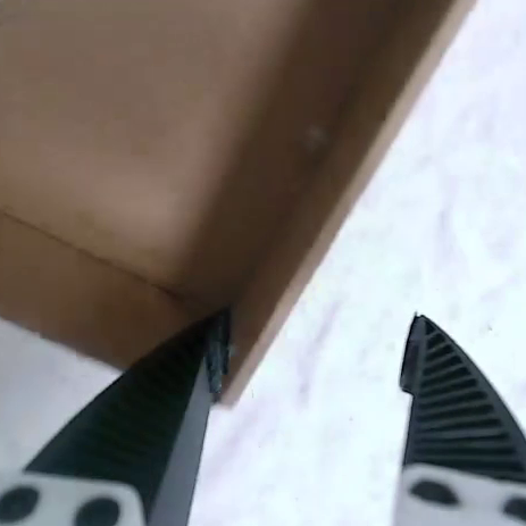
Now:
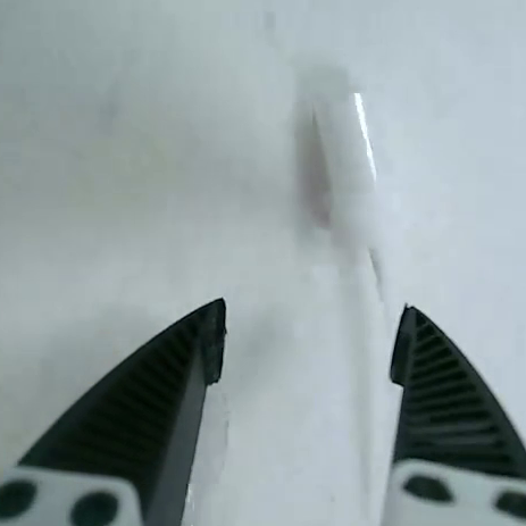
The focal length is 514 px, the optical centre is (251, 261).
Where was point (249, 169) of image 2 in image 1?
out of view
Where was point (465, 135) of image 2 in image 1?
out of view
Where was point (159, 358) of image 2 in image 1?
on the gripper
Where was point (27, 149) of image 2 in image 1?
out of view
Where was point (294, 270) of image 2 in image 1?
out of view
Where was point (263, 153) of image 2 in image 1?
out of view
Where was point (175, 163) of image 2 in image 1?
out of view
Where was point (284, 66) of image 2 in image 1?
out of view
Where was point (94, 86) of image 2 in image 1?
out of view
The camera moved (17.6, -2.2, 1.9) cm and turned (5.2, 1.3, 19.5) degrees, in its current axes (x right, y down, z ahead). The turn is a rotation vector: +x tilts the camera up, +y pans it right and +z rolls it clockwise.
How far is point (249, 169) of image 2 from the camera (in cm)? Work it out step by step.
Same point in image 1: out of view, so can't triangulate
Depth ≈ 16.4 cm
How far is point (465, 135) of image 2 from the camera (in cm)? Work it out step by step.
Same point in image 1: out of view, so can't triangulate
Depth ≈ 16.9 cm
